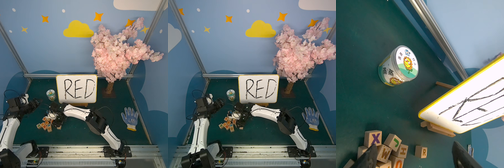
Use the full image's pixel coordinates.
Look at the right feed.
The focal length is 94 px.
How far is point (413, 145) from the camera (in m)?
0.318
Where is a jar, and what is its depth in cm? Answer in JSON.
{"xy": [398, 66], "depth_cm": 21.3}
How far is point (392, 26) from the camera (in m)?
0.332
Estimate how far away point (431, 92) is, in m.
0.442
